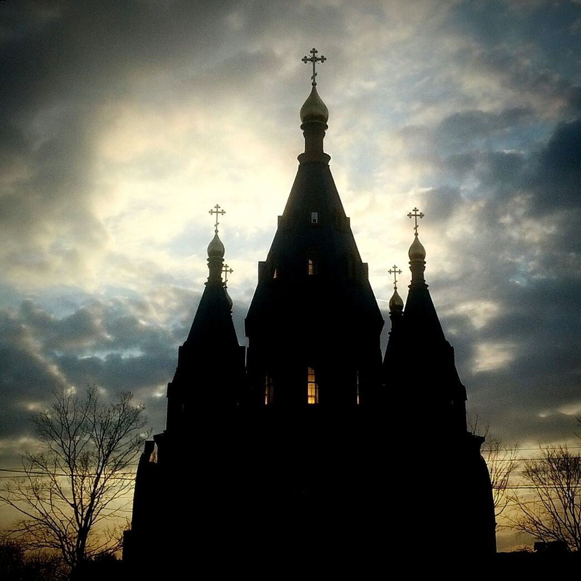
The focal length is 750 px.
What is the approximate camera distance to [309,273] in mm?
25594

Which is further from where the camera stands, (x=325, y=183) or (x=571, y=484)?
(x=571, y=484)

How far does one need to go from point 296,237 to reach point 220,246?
5907mm

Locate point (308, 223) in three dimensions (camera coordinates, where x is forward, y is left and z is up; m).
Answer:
(26.14, -0.64, 2.35)

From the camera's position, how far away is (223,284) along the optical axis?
98.7 ft

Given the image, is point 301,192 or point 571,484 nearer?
point 301,192

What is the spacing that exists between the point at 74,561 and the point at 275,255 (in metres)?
12.0

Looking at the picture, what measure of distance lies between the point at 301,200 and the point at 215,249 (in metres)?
5.68

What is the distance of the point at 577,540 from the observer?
29797mm

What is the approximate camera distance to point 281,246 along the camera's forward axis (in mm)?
26125

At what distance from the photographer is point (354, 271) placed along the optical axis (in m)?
25.8

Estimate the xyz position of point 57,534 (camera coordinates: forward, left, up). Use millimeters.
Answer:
(23562, 7321, -7688)

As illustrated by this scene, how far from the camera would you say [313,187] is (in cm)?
2684

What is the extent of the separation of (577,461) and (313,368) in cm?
1572

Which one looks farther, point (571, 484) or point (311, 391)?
point (571, 484)

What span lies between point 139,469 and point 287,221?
10.4m

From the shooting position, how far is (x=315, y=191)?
2678 centimetres

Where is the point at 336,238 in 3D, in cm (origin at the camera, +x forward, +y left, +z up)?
(2602, -158, 179)

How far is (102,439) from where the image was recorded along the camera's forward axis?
24922 millimetres

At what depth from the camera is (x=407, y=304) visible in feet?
97.5

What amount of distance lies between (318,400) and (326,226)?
20.2 ft
